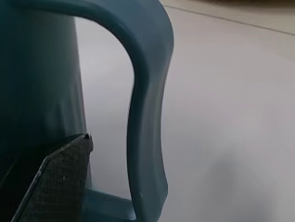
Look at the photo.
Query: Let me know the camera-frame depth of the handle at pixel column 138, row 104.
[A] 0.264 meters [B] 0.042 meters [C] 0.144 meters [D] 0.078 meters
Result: [D]
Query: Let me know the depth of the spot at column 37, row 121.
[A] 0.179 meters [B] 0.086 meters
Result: [B]
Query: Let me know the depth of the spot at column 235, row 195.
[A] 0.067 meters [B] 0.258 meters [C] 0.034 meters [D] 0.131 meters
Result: [D]
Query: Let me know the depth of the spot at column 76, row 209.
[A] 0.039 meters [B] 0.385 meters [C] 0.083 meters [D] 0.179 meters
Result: [C]
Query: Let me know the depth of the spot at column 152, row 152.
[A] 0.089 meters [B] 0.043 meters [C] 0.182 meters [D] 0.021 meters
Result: [A]
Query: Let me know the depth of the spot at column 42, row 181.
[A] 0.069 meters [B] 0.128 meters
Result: [A]
